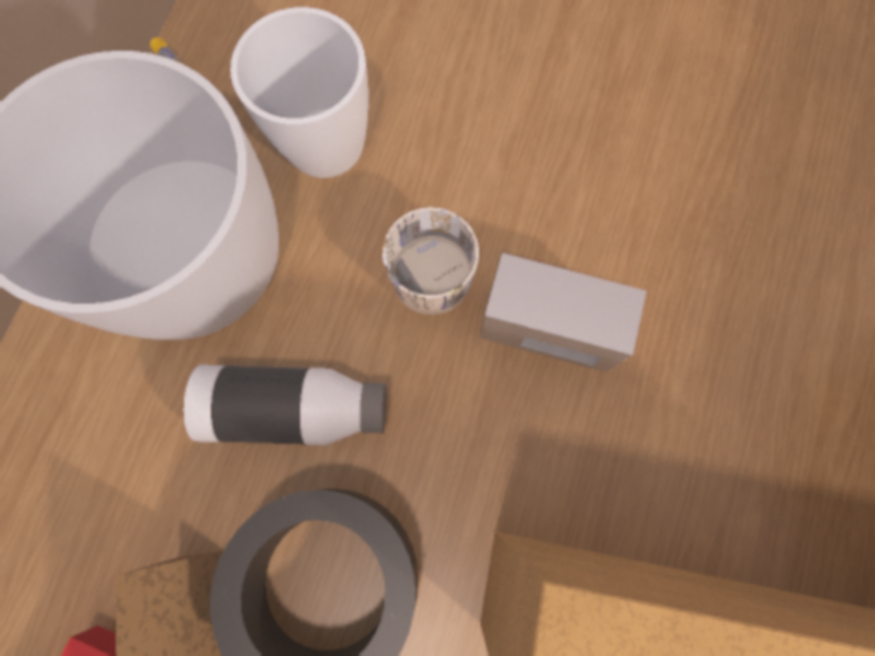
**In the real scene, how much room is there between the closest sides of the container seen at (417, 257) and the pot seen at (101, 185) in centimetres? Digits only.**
7

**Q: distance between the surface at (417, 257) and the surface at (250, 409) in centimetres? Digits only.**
15

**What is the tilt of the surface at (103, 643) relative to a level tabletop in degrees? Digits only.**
88

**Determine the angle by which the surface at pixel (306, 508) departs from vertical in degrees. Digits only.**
90

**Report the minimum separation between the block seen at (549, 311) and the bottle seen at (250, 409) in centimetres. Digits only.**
7

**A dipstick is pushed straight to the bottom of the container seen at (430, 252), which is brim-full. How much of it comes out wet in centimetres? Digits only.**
4

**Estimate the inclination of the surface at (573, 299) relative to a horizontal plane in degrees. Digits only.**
0

